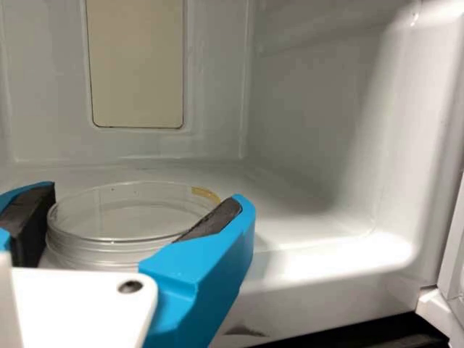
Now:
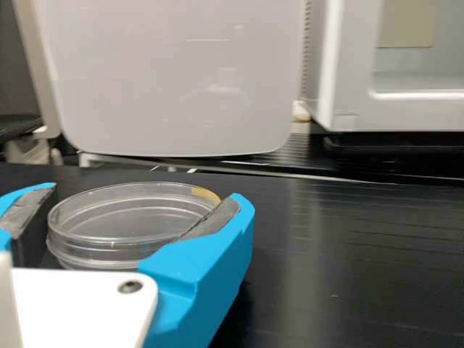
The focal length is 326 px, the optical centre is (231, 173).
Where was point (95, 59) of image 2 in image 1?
out of view
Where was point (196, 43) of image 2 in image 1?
out of view
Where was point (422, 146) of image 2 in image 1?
out of view
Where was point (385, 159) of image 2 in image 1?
out of view
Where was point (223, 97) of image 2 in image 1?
out of view
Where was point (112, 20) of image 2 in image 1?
out of view
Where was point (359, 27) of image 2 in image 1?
out of view
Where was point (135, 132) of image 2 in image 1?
out of view
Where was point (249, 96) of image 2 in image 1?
out of view
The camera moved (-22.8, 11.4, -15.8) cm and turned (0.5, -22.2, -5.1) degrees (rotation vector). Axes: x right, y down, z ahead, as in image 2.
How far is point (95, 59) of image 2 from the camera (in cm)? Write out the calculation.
In image 1: out of view, so can't triangulate
Depth by eye ≈ 35.7 cm
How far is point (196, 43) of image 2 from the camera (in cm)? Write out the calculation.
In image 1: out of view, so can't triangulate
Depth by eye ≈ 33.8 cm
